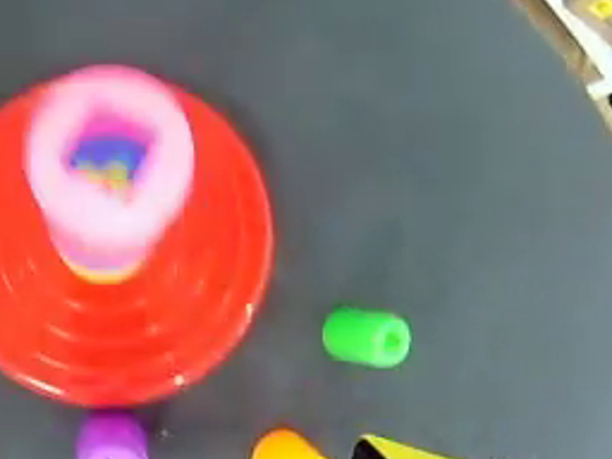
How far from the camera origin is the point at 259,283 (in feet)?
0.826

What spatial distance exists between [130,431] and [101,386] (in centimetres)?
2.6

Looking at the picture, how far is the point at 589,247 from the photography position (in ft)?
1.272

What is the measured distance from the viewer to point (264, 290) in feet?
0.900

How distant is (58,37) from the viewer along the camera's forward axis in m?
0.249

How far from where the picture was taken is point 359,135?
31.0 centimetres

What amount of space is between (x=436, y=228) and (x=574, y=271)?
15.3 cm

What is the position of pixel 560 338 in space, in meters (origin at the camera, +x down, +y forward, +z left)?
(0.080, 0.363, -0.208)

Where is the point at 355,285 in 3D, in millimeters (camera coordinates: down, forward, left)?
(32, 296, -29)

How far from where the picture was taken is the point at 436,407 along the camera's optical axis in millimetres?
309

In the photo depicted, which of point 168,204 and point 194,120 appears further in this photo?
point 194,120

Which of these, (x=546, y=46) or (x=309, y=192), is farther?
(x=546, y=46)

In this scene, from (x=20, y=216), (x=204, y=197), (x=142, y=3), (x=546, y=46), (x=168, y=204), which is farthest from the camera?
(x=546, y=46)

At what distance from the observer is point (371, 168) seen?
31.0cm

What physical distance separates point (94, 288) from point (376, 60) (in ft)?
0.748

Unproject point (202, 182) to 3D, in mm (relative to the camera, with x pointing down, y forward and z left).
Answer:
(-23, 245, 51)

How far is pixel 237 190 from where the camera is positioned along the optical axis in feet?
0.828

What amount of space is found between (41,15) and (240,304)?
0.660ft

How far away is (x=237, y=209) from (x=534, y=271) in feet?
0.777

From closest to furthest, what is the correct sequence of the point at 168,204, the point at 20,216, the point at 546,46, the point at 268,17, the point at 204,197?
the point at 168,204
the point at 20,216
the point at 204,197
the point at 268,17
the point at 546,46

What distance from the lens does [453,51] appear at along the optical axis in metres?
0.352

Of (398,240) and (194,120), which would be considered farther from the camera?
(398,240)

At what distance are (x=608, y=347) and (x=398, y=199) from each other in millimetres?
261
